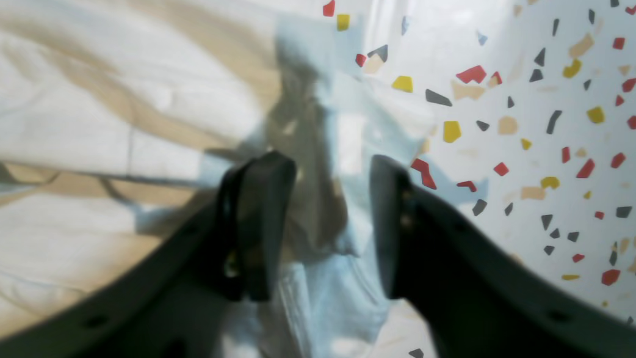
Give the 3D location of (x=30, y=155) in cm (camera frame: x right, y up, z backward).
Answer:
(-11.9, 1.0, -13.9)

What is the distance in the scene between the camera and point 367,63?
0.175 m

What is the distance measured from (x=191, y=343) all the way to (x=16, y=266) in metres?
0.136

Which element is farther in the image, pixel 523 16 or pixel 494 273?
pixel 523 16

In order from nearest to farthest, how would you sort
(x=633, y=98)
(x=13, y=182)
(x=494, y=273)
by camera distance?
(x=494, y=273)
(x=13, y=182)
(x=633, y=98)

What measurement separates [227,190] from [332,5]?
0.414ft

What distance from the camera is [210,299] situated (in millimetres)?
81

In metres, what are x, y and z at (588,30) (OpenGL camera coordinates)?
(0.158, 0.086, -0.193)

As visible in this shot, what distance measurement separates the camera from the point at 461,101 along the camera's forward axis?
7.34 inches

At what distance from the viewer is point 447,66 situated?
0.182 m

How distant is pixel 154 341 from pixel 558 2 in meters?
0.246

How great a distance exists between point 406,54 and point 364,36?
0.081 feet

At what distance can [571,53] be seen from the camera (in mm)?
193

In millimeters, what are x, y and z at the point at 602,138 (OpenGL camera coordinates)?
(175, 25, -203)

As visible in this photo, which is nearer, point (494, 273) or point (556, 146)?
point (494, 273)

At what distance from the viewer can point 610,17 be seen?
194 millimetres

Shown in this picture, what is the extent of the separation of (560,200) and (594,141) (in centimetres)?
4.1

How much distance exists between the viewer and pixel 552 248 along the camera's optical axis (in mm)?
206

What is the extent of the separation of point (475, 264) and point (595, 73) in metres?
0.205

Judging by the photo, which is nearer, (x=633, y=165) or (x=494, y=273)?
(x=494, y=273)

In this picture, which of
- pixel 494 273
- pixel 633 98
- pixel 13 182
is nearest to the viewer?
pixel 494 273

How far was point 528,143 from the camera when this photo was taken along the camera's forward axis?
19.6 cm

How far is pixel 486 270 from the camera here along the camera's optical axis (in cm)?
6.4
